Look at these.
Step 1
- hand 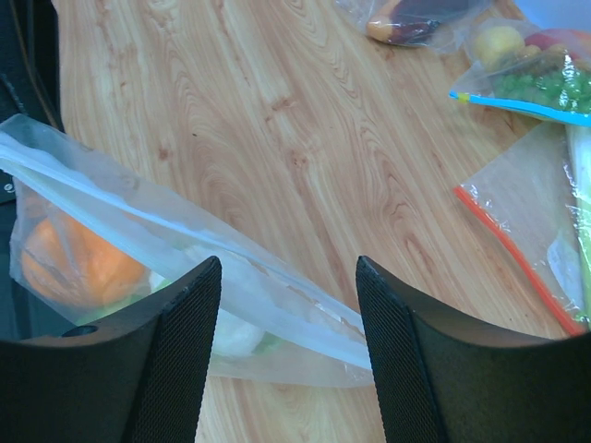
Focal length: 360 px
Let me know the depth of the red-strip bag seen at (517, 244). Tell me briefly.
It's about 0.385 meters away.
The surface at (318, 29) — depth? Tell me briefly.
It's about 0.535 meters away.
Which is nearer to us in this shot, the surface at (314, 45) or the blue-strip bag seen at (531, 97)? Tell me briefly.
It's the blue-strip bag seen at (531, 97).
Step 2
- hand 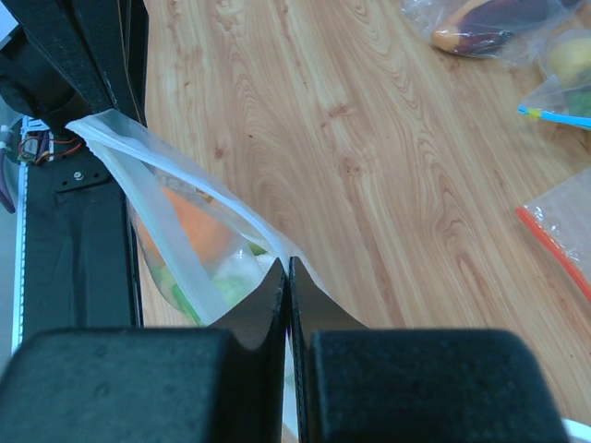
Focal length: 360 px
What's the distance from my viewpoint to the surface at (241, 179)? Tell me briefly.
Maybe 0.447 meters.
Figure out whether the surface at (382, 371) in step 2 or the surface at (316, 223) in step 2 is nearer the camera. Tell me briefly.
The surface at (382, 371) in step 2 is the nearer one.
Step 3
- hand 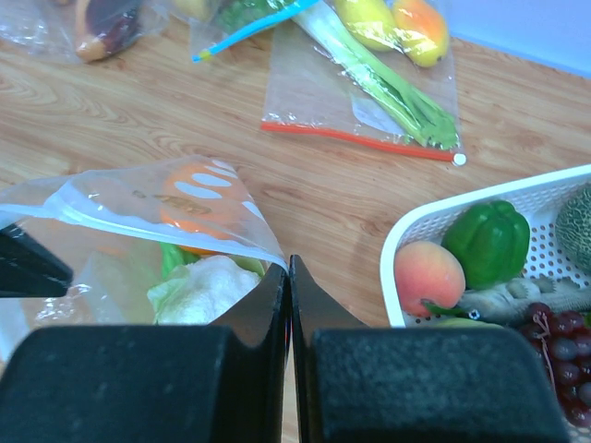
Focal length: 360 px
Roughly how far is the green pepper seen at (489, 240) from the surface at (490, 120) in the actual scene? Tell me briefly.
Just about 0.241 meters.
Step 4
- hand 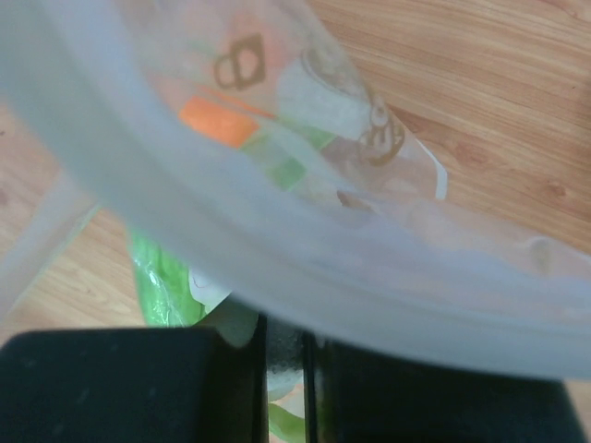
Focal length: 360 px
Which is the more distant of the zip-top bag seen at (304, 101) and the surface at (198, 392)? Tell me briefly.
The zip-top bag seen at (304, 101) lies farther out.
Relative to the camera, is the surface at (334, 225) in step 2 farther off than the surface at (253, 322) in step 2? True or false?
true
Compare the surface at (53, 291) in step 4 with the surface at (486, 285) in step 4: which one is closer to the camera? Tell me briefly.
Going with the surface at (486, 285) in step 4.
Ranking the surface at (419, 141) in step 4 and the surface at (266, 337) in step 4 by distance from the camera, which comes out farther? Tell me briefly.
The surface at (419, 141) in step 4.
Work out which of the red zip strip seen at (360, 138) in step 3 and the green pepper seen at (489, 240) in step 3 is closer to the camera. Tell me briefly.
The green pepper is nearer the lens.
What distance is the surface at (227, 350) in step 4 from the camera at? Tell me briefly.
Looks like 0.042 meters.
